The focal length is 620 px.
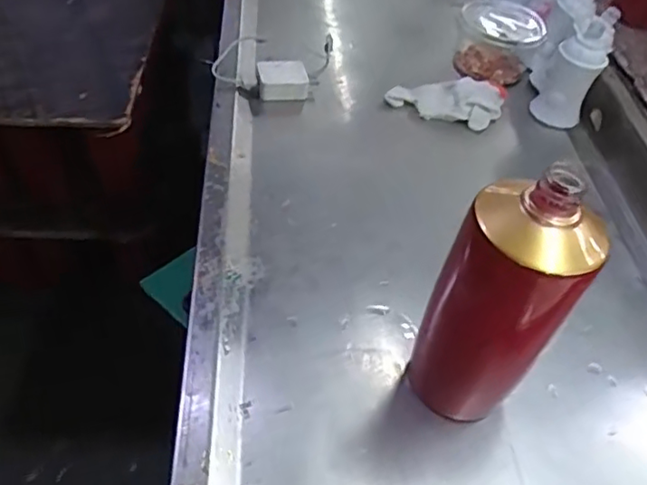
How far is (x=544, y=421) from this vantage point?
470 mm

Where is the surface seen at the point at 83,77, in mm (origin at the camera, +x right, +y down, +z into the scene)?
(-356, -245, 915)

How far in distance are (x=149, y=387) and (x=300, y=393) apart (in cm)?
84.9

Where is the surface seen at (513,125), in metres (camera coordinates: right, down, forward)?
(0.235, -0.145, 0.761)

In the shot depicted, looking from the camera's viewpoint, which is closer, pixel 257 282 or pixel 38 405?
pixel 257 282

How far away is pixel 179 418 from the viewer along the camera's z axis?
422 mm

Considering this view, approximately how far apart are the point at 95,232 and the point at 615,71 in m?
0.812

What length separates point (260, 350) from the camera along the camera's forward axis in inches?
18.48

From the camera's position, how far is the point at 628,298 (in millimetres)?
573

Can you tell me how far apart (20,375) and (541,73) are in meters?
1.041

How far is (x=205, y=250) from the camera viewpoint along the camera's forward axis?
1.732 ft

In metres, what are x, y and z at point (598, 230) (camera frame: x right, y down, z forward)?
(0.279, -0.012, 0.625)

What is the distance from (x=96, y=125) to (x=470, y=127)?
51.4 centimetres

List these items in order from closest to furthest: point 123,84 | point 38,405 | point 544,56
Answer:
point 544,56
point 123,84
point 38,405

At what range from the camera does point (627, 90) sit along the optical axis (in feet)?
2.550

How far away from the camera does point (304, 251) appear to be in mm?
548

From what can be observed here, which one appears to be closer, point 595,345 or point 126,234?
point 595,345

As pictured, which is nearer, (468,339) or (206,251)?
(468,339)

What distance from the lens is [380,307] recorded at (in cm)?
51.1

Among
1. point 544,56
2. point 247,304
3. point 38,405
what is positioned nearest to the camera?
point 247,304

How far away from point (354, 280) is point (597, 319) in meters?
0.217

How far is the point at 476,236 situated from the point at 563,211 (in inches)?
2.15

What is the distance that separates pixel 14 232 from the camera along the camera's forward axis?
1.002 meters
